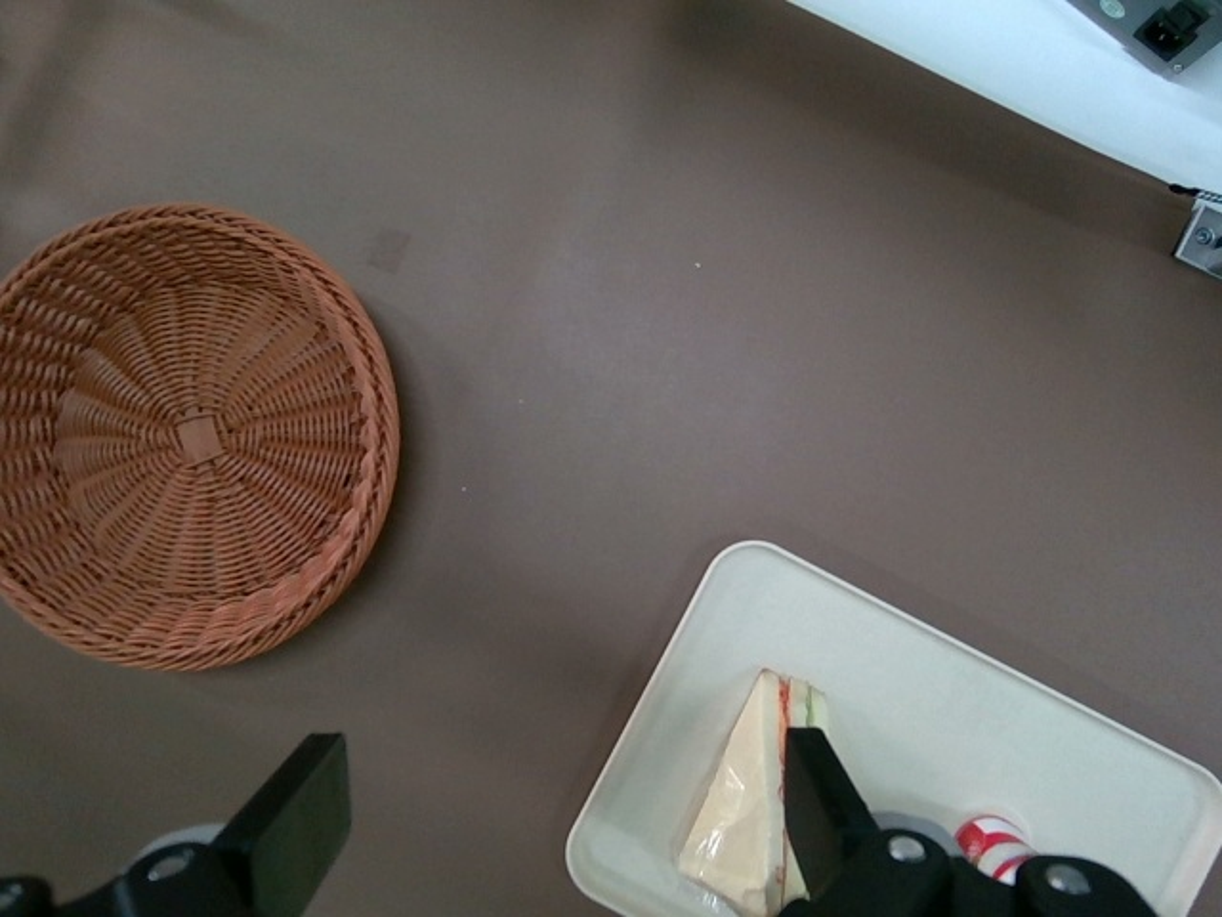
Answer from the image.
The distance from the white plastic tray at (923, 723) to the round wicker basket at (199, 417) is 53.3 cm.
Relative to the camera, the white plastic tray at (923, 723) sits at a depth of 49.6 cm.
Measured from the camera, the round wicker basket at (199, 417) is 50.3 cm away.
